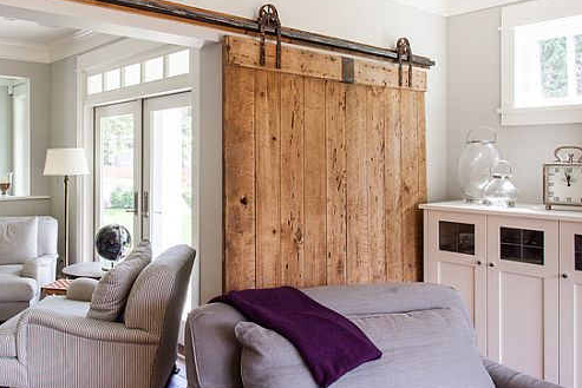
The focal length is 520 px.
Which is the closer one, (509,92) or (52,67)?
(509,92)

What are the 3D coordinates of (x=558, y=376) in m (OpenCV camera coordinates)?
(1.42, 0.98, 3.16)

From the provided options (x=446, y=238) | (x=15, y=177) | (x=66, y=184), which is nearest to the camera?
(x=446, y=238)

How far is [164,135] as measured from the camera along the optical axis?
14.0ft

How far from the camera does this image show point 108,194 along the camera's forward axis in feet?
16.3

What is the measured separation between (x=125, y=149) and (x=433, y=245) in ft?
9.04

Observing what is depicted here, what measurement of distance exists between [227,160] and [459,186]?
2149 mm

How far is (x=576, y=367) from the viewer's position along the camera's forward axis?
311 centimetres

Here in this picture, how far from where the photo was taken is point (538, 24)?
11.9 ft

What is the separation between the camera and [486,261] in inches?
134

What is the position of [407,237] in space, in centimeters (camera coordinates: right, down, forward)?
(75, 28, 368)

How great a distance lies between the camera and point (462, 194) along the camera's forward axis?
4084 mm

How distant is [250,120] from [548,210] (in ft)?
5.99

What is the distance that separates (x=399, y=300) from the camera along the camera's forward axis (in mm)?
2367

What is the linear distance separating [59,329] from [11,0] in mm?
1739

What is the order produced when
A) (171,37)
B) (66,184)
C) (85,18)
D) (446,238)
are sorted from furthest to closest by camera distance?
(66,184) → (446,238) → (171,37) → (85,18)

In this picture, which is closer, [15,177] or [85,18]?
[85,18]

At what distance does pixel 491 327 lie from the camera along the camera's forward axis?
3405 millimetres

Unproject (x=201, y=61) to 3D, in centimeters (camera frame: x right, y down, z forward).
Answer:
(-49, -71, 275)

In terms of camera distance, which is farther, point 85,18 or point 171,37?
point 171,37

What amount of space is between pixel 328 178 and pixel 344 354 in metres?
1.39

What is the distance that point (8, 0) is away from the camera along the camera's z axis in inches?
72.5

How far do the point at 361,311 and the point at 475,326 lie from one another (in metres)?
1.54
